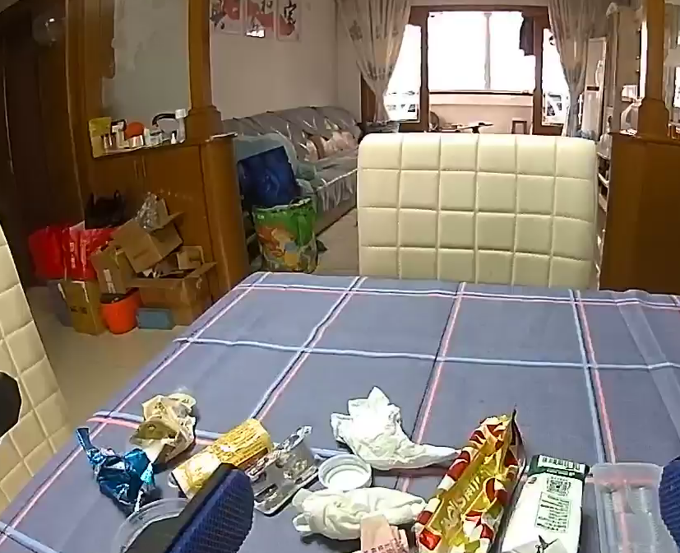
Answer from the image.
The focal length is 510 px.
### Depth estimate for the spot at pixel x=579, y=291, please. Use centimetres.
~63.9 cm

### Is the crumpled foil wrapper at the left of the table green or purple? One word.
Blue

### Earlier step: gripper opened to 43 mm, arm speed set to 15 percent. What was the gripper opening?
43 mm

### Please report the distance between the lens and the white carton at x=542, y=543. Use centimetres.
~21.1 cm

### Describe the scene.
A table with a checked cloth has crumpled tissues, wrappers and packaging scattered along its near edge. Pale padded chairs stand around it. Behind are cardboard boxes and bags on the floor, a sofa, and a bright window with curtains.

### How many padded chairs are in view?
Two chairs.

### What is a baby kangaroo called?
A joey.

